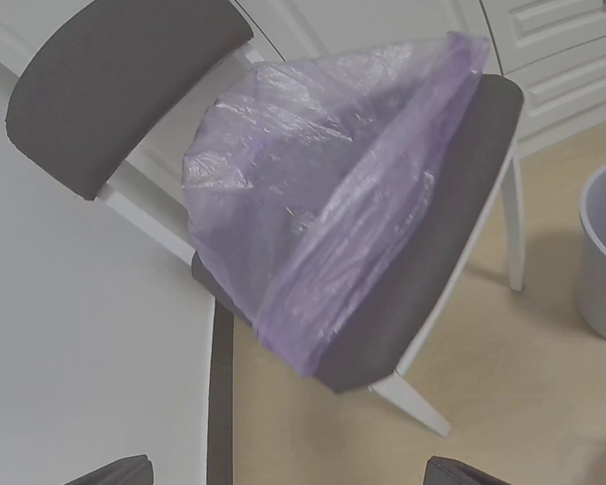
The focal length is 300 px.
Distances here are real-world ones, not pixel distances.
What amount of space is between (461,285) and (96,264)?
876mm

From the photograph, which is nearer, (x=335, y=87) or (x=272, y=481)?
(x=335, y=87)

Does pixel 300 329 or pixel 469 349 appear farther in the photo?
pixel 469 349

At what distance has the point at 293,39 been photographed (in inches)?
20.95

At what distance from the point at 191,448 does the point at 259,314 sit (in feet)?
2.102

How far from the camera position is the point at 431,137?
0.737 ft

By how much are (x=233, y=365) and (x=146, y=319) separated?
31.6cm

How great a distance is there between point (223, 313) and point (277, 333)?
2.782 ft

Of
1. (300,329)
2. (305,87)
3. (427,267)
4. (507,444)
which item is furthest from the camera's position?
(507,444)

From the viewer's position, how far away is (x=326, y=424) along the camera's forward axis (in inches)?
23.49

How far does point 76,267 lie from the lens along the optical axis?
24.04 inches

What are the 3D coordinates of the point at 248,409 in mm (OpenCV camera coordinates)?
(-150, 455, 739)

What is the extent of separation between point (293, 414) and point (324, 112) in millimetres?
646

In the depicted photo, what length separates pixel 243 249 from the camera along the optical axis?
248mm

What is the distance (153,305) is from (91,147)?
1.709 feet

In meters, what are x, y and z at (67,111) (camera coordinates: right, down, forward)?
(-0.302, -0.190, 0.330)

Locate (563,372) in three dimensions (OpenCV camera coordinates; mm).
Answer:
(475, 203, 406)

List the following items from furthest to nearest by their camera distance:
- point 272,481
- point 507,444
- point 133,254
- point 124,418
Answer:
point 133,254, point 272,481, point 124,418, point 507,444

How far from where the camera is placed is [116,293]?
0.674 m

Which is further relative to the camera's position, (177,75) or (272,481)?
(272,481)

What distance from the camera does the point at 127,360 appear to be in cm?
59.8

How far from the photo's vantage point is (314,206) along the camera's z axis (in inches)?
10.44

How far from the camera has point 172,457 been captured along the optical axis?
1.755 ft
